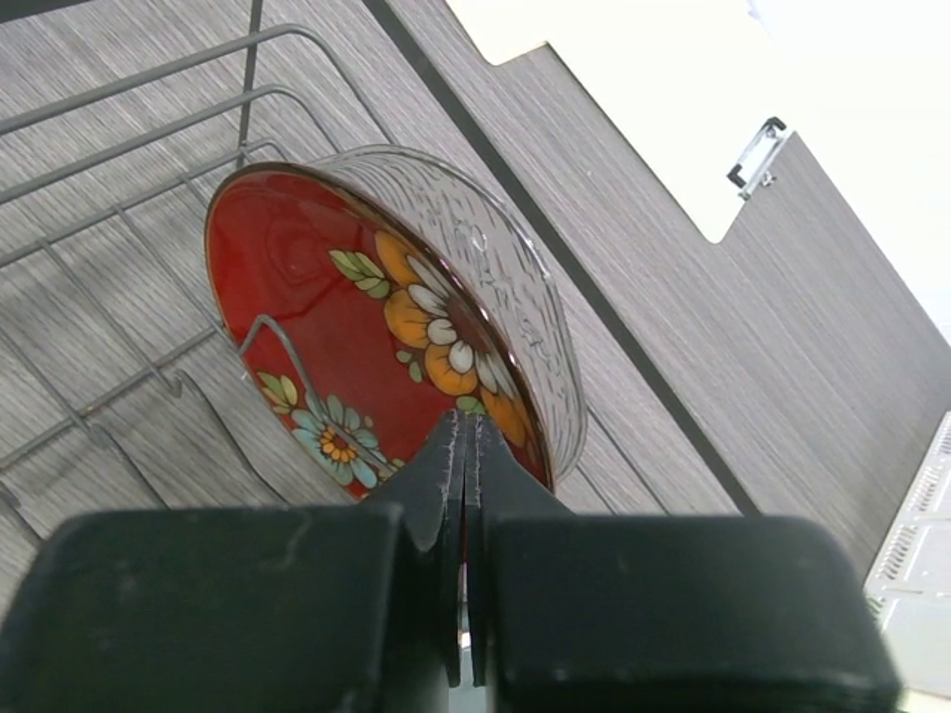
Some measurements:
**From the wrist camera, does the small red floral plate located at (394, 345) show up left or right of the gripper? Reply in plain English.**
The side of the gripper that the small red floral plate is on is the left.

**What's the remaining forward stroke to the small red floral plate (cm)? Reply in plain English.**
In the pointing direction, the distance still to close between the jaws and the small red floral plate is 4.0 cm.

